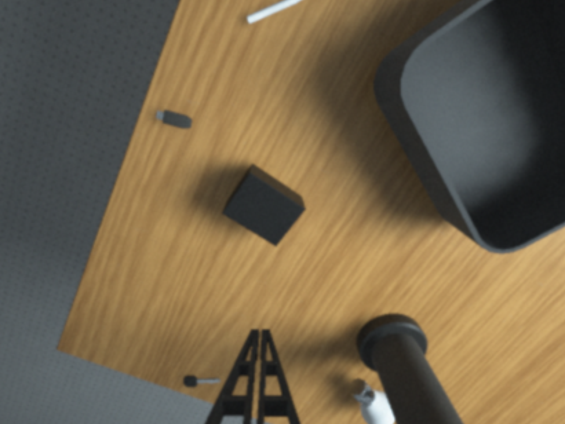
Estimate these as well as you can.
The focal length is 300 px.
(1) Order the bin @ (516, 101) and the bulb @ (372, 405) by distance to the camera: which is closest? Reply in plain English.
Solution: Between the bin @ (516, 101) and the bulb @ (372, 405), the one closer to the camera is the bin.
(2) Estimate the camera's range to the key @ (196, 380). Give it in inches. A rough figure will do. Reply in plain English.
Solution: The key @ (196, 380) appears at a camera distance of 17 in.
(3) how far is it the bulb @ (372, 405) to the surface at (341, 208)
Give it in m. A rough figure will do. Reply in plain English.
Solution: In the real scene, the bulb @ (372, 405) and the surface at (341, 208) are separated by 0.28 m, point to point.
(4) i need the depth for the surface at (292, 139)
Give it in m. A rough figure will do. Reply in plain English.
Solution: The estimated depth of the surface at (292, 139) from the camera is 0.32 m.
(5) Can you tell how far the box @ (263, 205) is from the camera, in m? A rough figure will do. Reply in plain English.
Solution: Along the camera's viewing axis, the box @ (263, 205) is 0.30 m out.
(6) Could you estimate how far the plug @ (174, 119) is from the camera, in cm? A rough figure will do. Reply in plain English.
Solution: The camera is separated from the plug @ (174, 119) by 30 cm.
